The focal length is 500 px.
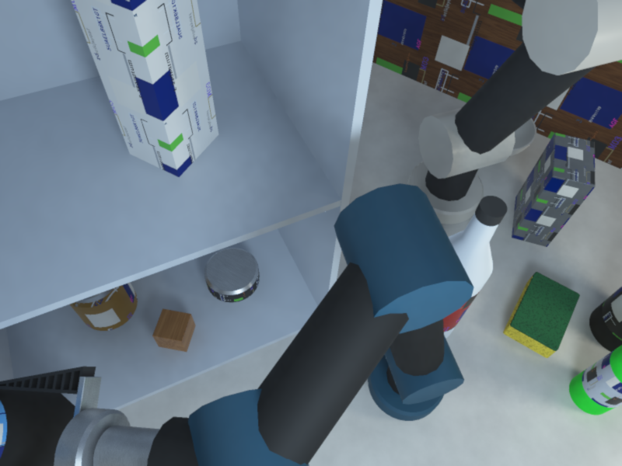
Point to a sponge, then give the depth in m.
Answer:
(542, 314), 0.769 m

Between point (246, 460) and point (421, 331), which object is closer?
point (246, 460)

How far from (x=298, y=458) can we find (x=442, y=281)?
16.0 centimetres

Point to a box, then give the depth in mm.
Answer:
[554, 189], 771 mm

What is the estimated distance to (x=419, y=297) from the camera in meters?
0.35

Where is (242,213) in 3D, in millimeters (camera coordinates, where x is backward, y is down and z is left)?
(-515, -20, 70)

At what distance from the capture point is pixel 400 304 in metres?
0.35

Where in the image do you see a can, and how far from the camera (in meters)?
(232, 275), 0.778 meters

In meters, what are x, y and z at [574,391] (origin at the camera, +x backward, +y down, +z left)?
(-0.726, 0.229, -0.383)

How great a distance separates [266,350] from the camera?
76.0 centimetres

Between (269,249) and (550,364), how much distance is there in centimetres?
47.6

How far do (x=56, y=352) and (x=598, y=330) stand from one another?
0.82m

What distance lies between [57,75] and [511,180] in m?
0.79

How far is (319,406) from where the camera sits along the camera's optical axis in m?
0.35

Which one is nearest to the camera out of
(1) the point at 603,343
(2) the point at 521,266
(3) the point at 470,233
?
(3) the point at 470,233

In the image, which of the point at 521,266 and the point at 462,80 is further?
the point at 462,80

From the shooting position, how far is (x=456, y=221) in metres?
0.90

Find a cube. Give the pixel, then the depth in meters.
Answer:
(174, 330), 0.716 meters

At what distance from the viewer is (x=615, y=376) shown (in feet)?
2.10

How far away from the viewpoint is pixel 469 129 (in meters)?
0.73

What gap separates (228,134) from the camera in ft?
1.89
